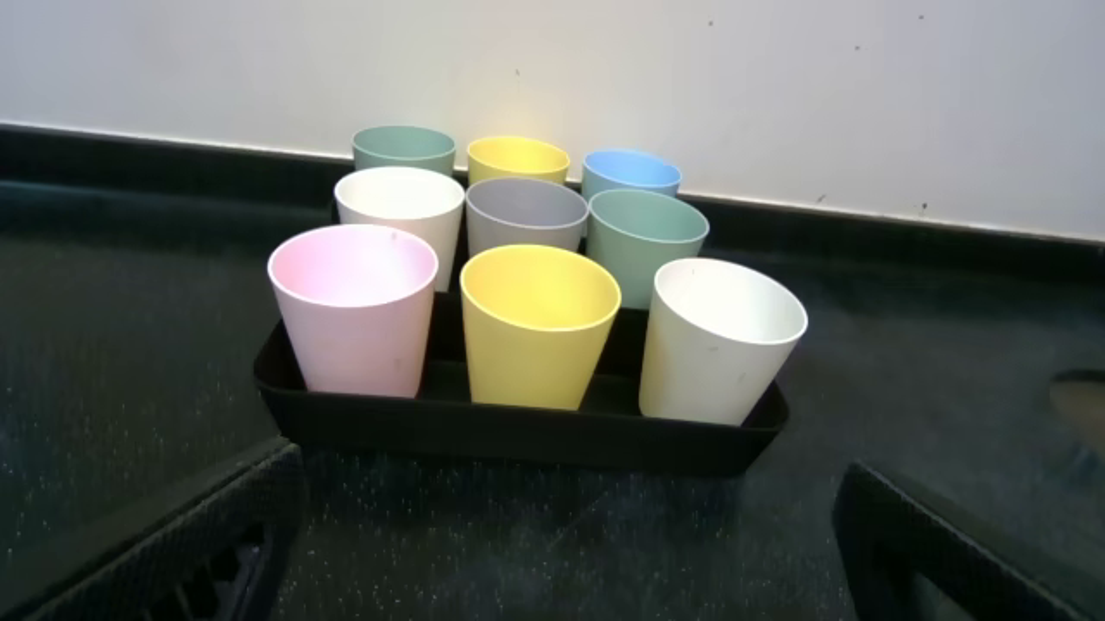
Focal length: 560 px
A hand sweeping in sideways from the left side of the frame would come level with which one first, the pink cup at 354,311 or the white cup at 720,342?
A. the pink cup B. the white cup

A

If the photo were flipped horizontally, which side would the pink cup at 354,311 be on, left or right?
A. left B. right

B

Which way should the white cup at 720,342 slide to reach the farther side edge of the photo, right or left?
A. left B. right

A

